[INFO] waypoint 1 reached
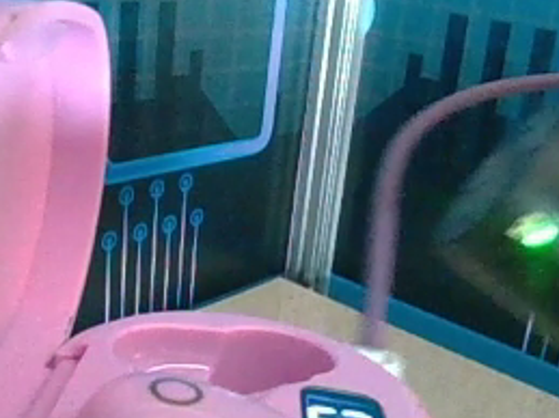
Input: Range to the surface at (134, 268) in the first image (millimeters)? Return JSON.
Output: {"value_mm": 774}
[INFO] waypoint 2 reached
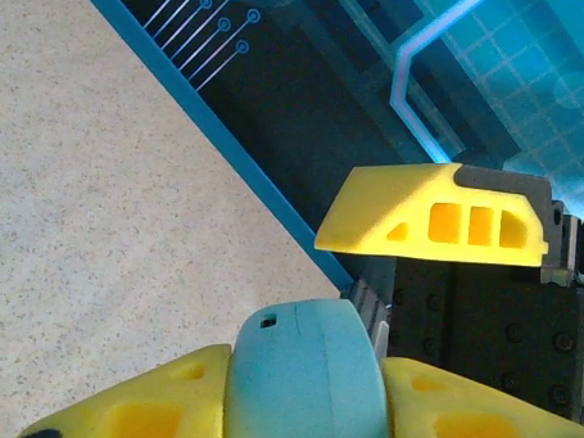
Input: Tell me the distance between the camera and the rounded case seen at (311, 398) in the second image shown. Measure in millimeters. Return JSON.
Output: {"value_mm": 72}
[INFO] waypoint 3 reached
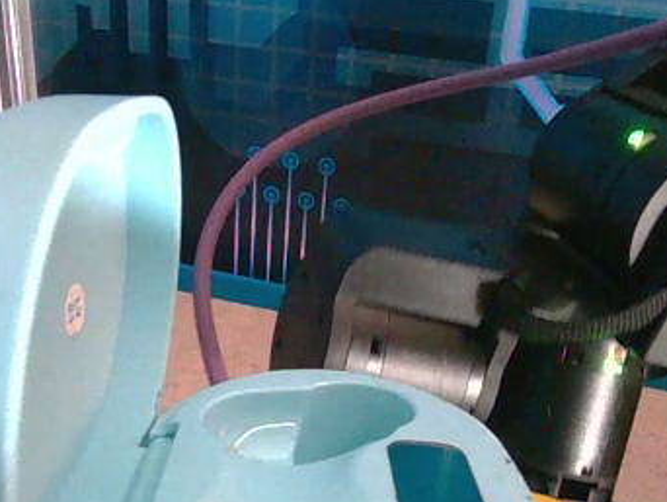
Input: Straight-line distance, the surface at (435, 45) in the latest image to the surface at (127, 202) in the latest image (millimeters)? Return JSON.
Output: {"value_mm": 606}
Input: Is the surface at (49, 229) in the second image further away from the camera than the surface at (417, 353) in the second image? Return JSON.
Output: {"value": true}
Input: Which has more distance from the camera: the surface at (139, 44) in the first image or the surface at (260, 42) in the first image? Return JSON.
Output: {"value": "surface at (260, 42) in the first image"}
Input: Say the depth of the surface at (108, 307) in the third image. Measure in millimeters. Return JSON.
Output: {"value_mm": 88}
